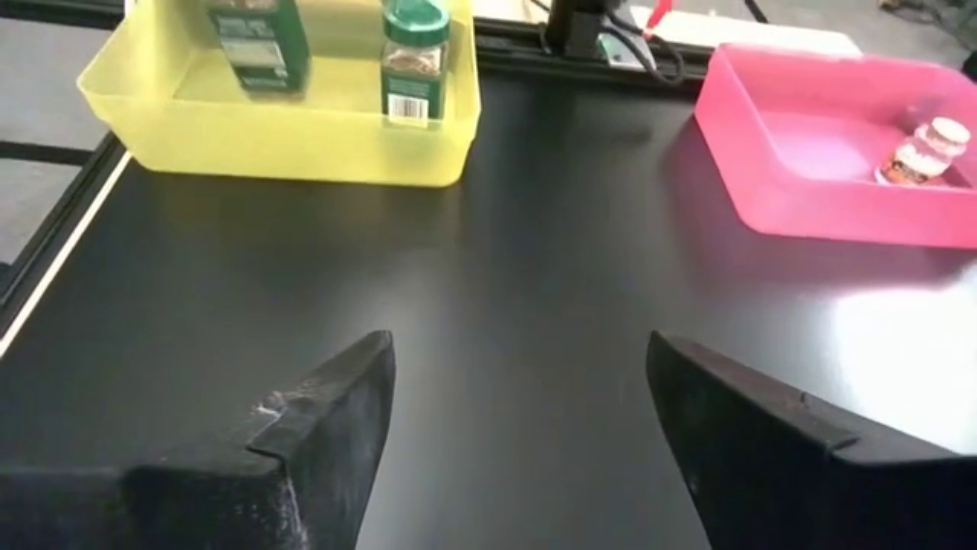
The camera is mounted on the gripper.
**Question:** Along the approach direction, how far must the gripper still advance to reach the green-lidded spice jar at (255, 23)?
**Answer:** 30 cm forward.

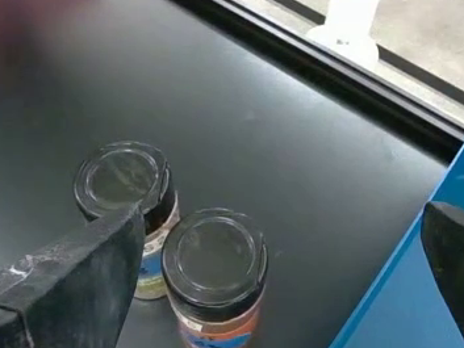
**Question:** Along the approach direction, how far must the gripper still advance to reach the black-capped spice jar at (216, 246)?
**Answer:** 6 cm forward.

